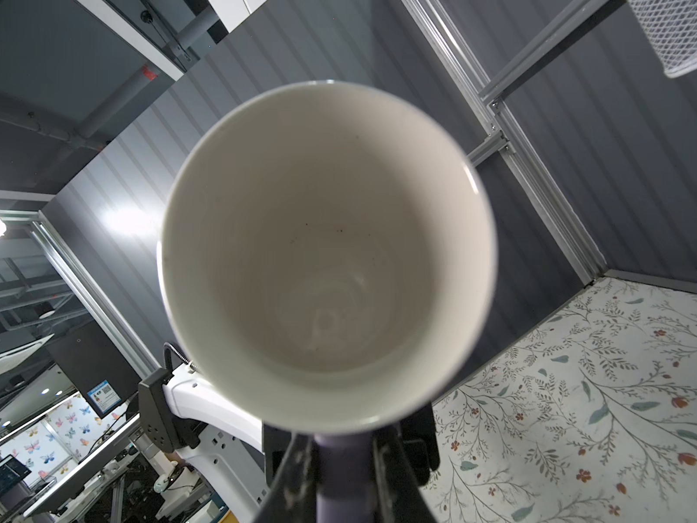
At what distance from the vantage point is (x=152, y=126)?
0.685 metres

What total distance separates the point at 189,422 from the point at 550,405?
1.825 feet

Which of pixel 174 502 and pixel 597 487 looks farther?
pixel 174 502

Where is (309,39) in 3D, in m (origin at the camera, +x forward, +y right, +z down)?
(0.663, -0.091, -0.478)

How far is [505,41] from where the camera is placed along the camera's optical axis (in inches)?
21.67

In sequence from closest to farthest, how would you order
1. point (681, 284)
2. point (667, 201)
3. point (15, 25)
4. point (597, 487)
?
point (597, 487) → point (667, 201) → point (681, 284) → point (15, 25)

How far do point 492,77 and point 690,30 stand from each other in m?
0.444

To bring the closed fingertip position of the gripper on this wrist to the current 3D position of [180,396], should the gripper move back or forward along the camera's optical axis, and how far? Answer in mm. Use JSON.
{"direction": "forward", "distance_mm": 259}

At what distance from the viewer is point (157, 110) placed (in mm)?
681

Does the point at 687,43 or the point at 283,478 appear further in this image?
the point at 687,43

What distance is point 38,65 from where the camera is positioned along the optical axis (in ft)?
6.212

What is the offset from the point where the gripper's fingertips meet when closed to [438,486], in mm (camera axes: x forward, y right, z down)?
(414, 155, 311)

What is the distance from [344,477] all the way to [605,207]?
29.29 inches

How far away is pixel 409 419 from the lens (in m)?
0.176

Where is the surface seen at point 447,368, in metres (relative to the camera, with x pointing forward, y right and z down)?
(0.065, 0.022, 0.022)

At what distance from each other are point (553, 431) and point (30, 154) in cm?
341.3

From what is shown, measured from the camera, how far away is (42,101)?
80.97 inches

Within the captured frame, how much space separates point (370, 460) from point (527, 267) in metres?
0.786

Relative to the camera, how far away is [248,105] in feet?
0.246

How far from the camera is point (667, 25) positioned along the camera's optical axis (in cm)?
24.6

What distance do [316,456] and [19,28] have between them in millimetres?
2902

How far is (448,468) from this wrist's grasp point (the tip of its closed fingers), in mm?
550

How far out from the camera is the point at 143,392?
0.366 meters

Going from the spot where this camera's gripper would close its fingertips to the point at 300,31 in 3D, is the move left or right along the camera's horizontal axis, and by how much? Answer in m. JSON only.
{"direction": "left", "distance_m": 0.108}

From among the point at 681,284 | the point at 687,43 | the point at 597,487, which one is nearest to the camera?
the point at 687,43

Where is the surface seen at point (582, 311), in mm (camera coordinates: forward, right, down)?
(610, 483, 96)

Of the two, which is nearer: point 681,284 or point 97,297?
point 681,284
